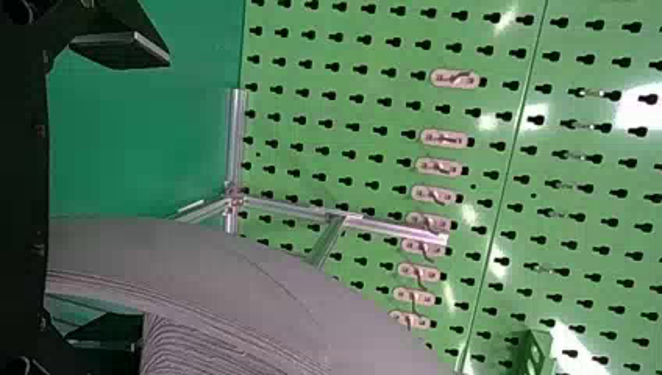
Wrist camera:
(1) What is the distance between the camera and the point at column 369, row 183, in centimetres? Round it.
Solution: From the viewpoint of this photo, the point at column 369, row 183 is 63 centimetres away.
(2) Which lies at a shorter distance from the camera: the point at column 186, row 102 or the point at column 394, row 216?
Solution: Of the point at column 186, row 102 and the point at column 394, row 216, the lower depth value goes to the point at column 186, row 102.
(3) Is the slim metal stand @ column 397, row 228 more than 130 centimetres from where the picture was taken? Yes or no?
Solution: No
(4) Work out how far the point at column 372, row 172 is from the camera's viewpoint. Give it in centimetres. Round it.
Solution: The camera depth at the point at column 372, row 172 is 61 centimetres.
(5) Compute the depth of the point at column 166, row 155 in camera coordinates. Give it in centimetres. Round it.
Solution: From the viewpoint of this photo, the point at column 166, row 155 is 47 centimetres away.
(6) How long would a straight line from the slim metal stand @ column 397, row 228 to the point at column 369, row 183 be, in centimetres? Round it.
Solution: The slim metal stand @ column 397, row 228 and the point at column 369, row 183 sit about 10 centimetres from each other.
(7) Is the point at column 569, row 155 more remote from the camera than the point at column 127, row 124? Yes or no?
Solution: Yes
